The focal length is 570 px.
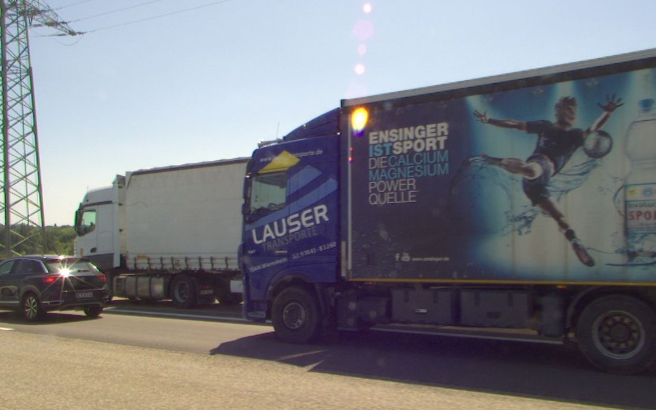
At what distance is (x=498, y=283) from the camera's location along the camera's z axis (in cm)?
787

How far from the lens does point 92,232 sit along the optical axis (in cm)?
1875

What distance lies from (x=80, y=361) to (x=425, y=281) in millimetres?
5163

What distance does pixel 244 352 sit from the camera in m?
8.89

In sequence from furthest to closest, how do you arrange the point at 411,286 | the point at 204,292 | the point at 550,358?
1. the point at 204,292
2. the point at 411,286
3. the point at 550,358

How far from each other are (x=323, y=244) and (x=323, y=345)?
5.47 ft

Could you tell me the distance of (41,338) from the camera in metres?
10.5

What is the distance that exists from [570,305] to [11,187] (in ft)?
256

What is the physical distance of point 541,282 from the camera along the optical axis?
759cm

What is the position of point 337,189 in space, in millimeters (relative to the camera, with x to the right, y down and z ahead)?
(155, -246, 9514)

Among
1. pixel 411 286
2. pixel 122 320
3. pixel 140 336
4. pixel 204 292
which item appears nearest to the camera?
pixel 411 286

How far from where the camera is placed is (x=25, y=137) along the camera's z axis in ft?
247

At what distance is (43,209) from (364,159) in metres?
78.6

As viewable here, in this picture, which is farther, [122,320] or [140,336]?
[122,320]

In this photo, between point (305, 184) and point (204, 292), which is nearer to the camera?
point (305, 184)

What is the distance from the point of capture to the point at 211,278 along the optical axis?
15.9 metres

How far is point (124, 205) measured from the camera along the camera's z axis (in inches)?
706

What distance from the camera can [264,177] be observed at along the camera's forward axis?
10461 millimetres

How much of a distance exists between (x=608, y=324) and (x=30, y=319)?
12171mm

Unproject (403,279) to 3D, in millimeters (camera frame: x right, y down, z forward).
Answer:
(1157, 1099, 8635)

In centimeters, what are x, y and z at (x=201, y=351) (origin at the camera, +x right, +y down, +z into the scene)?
(-201, 224, 896)

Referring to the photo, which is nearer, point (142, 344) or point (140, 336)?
point (142, 344)

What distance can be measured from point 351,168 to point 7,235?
8282cm
